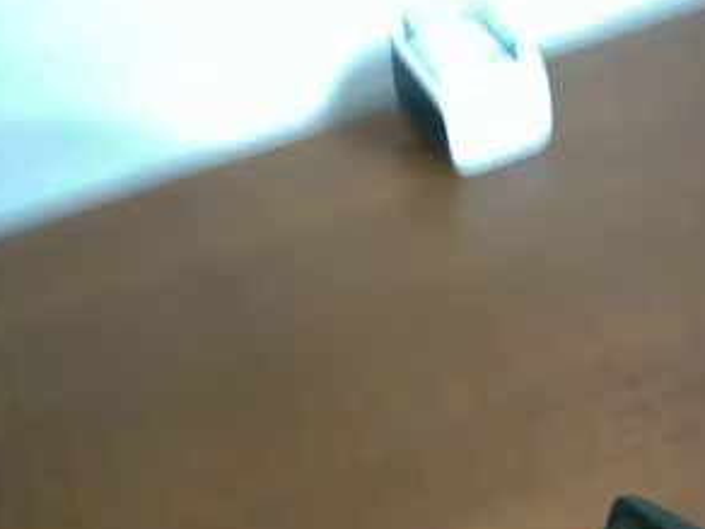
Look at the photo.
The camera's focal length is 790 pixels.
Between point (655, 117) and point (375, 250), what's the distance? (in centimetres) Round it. about 26 centimetres
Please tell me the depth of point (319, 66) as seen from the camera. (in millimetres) about 715 millimetres
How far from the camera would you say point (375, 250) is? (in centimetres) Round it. about 58 centimetres
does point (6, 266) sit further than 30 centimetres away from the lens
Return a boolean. true
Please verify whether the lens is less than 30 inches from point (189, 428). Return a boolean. true
